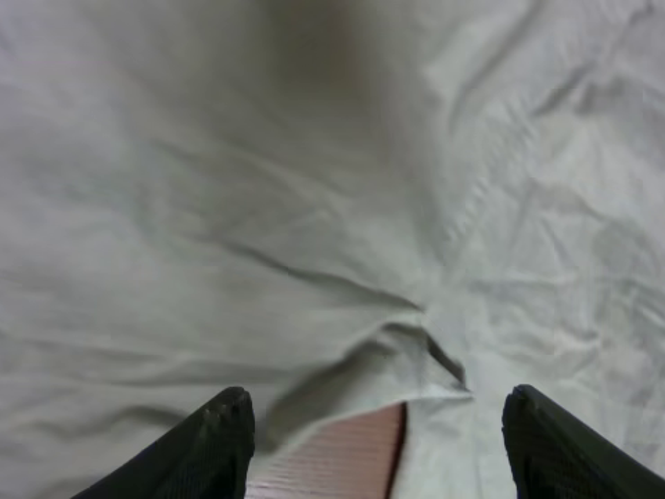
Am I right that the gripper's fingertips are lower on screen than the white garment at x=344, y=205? Yes.
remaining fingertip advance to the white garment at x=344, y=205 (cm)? 15.4 centimeters in the pointing direction.
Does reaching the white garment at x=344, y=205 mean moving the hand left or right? From what I can see, left.
